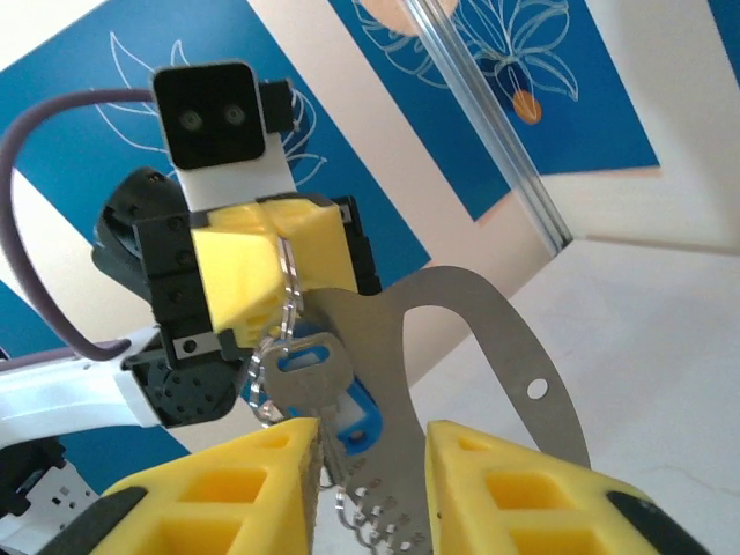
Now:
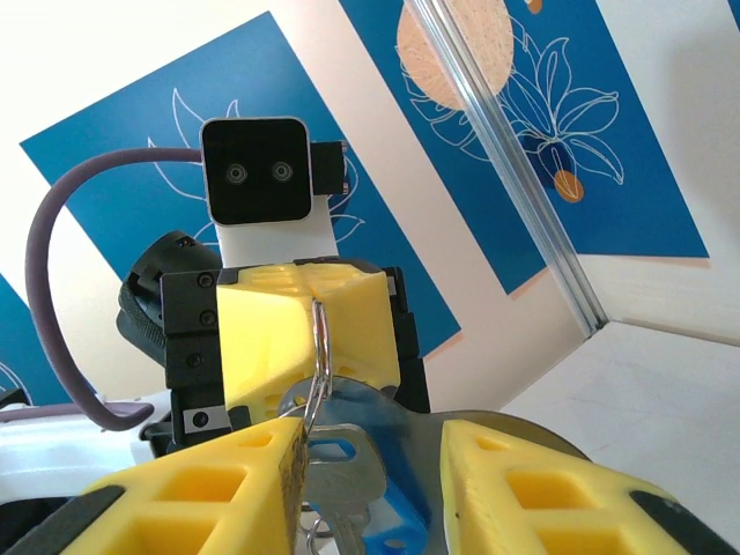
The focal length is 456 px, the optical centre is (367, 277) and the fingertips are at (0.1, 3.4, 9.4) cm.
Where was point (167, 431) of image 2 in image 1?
[146, 359]
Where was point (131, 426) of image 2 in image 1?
[111, 356]
